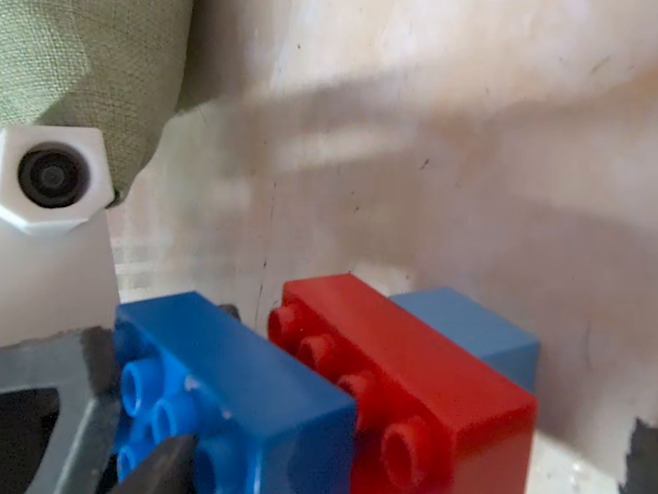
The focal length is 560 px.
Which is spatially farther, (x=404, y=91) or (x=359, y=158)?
(x=359, y=158)

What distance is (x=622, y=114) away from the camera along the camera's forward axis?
100 millimetres

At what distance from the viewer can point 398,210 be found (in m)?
0.167

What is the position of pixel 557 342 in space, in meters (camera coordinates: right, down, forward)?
(0.050, 0.019, 0.119)

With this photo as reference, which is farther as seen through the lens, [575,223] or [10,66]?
[10,66]

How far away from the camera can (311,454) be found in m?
0.091

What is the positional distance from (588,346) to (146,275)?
1.328ft

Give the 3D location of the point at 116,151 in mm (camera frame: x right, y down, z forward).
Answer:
(-93, -42, 264)

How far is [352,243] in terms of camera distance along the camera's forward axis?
19.2 cm

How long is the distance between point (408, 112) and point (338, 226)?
5.3cm

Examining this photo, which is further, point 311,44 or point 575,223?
point 311,44

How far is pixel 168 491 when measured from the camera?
9.2cm

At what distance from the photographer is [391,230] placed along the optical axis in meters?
0.170

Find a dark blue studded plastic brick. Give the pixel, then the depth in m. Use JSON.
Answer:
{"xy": [239, 429], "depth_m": 0.090}

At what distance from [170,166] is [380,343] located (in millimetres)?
322

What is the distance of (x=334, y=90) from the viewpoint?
0.645ft

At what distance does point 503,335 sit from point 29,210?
0.527 feet

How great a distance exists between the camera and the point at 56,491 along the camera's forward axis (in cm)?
13.4
